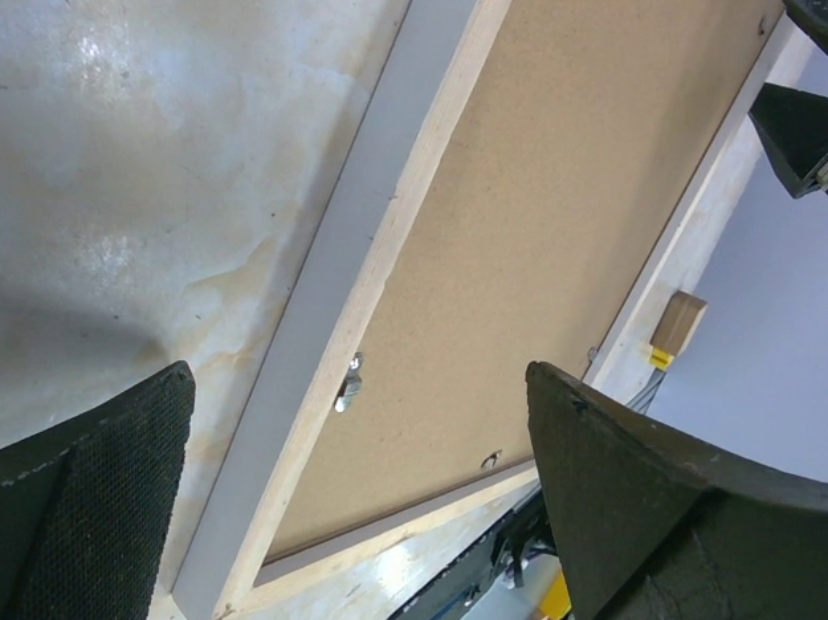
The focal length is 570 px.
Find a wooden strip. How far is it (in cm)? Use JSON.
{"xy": [455, 15], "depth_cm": 15.0}
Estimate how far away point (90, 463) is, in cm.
9.1
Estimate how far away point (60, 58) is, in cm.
10.3
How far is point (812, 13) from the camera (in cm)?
31.5
